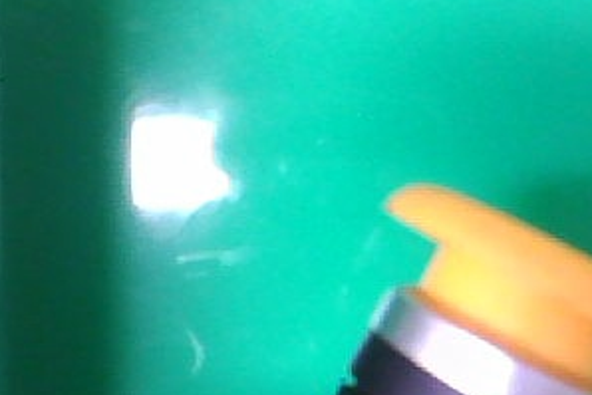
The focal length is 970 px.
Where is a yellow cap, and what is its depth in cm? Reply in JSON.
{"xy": [547, 302], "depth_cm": 10.2}
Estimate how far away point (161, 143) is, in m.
0.141
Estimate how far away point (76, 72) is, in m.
0.138
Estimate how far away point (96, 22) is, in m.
0.137
